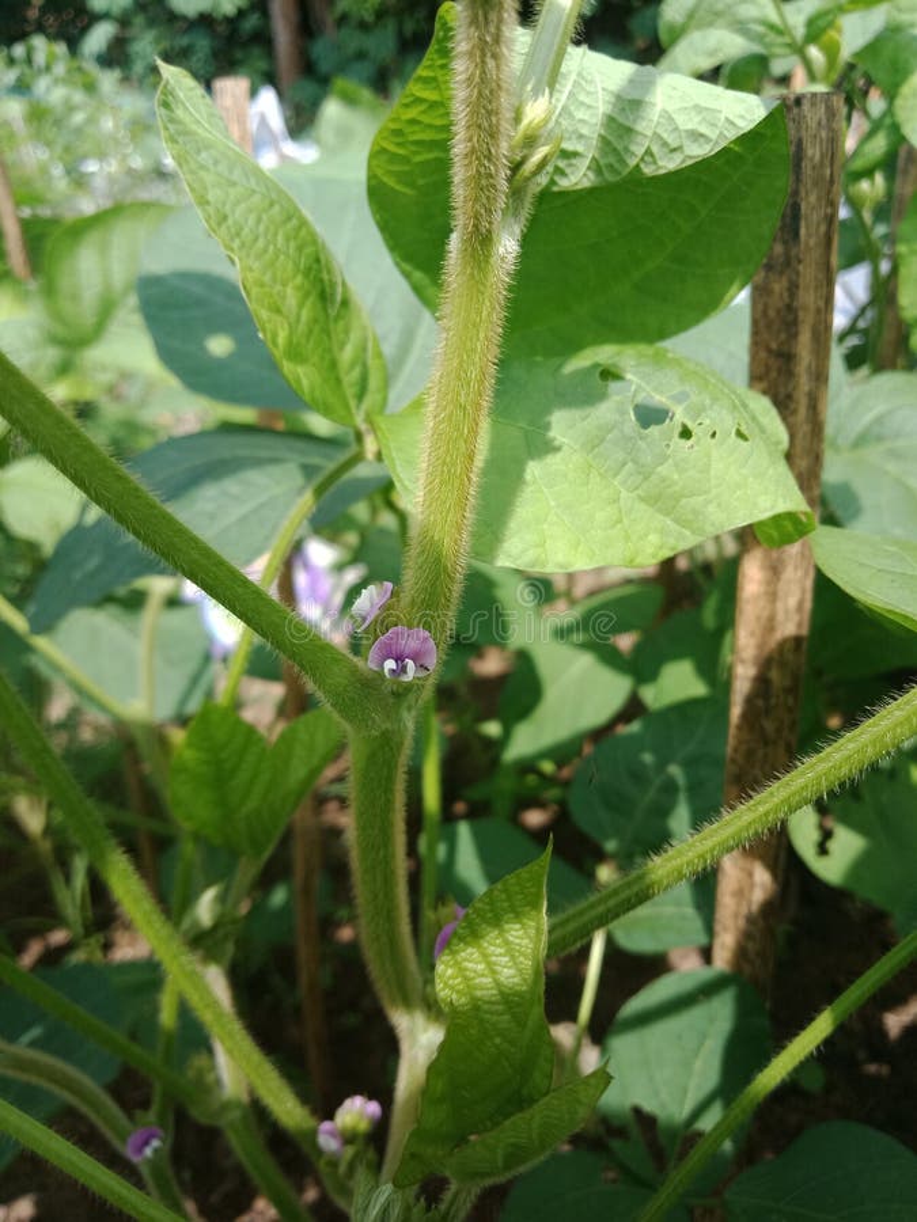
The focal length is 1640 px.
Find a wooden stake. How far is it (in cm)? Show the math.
Location: (780, 568)
Opposite edges: (746, 975), (821, 93)
Size in pixels = √((821 - 746)² + (975 - 93)²) = 885 px
Physical size ≈ 17.2 cm
Depth = focal length × physical size / size in pixels = 1640 × 17.2 / 885 = 31.9 cm
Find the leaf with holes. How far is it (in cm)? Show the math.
Location: (616, 459)
Opposite edges: (391, 467), (783, 451)
Size in pixels = √((783 - 391)² + (467 - 451)²) = 392 px
Physical size ≈ 6.1 cm
Depth = focal length × physical size / size in pixels = 1640 × 6.1 / 392 = 25.5 cm
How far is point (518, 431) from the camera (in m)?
0.26
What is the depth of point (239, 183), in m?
0.26
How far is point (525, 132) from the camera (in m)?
0.23
